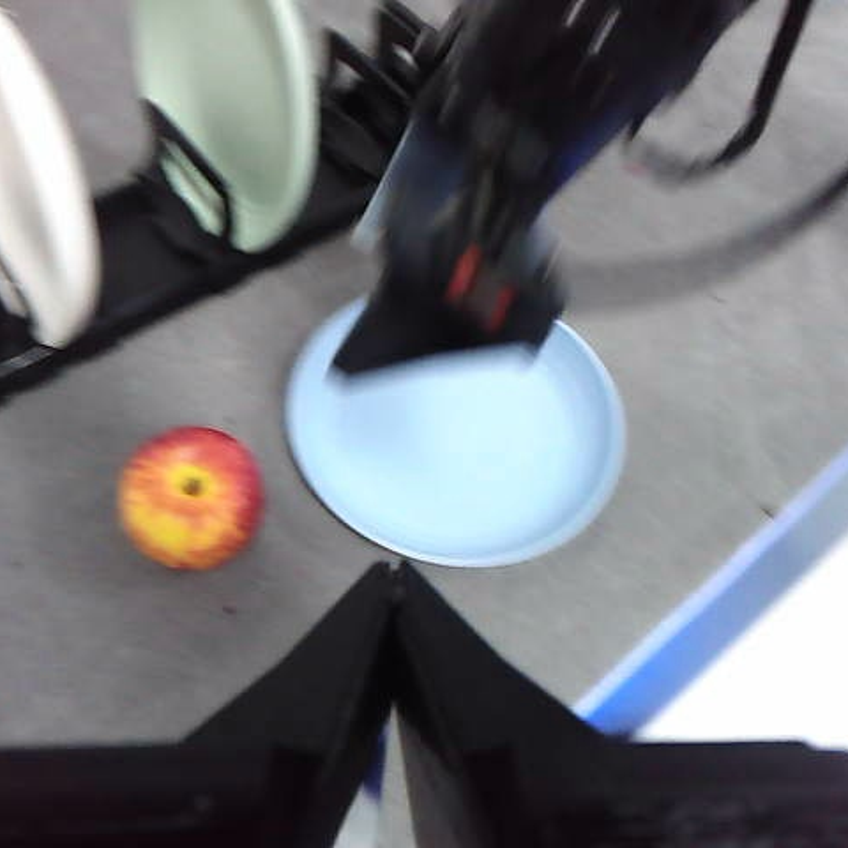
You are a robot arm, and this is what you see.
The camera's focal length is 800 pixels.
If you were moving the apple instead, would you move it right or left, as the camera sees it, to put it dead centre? right
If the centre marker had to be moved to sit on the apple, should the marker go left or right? left
